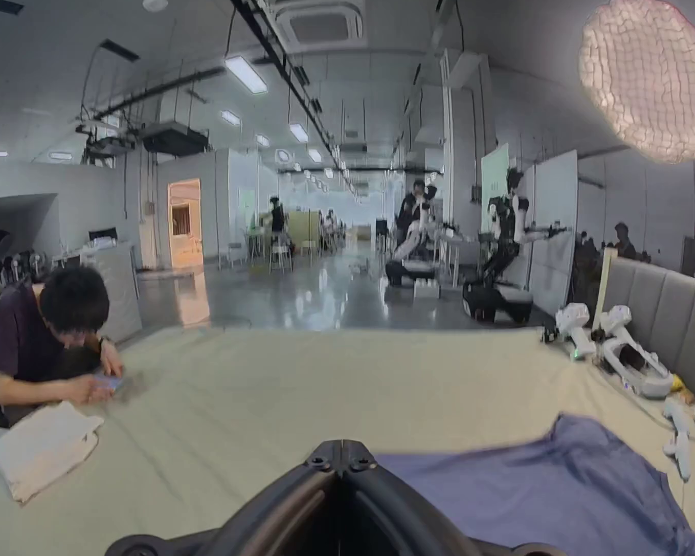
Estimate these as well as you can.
Give me the depth of the spot at 286,434. Reply in plain English.
Looks like 1.6ft.
Give me the depth of the spot at 304,134. Reply in plain English.
Looks like 22.4ft.
Give me the depth of the spot at 369,321. Reply in plain English.
Looks like 8.9ft.
